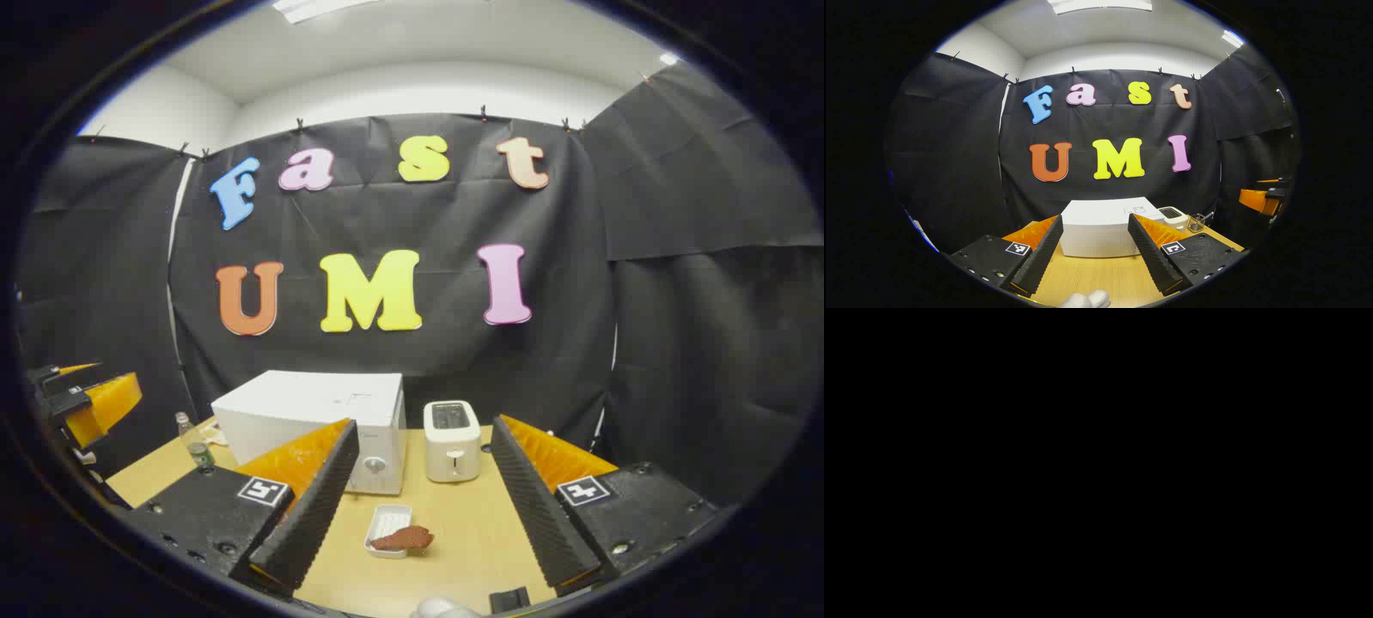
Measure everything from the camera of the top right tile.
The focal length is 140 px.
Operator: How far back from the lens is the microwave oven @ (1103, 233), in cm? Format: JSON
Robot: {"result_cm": 39.4}
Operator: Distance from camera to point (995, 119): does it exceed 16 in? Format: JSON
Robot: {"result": true}
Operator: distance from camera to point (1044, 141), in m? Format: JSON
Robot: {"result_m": 0.891}
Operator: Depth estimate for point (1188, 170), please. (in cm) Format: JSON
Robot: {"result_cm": 83.4}
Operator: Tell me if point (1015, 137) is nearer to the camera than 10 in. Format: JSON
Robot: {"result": false}
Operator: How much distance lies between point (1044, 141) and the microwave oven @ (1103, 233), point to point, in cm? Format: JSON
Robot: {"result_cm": 75.8}
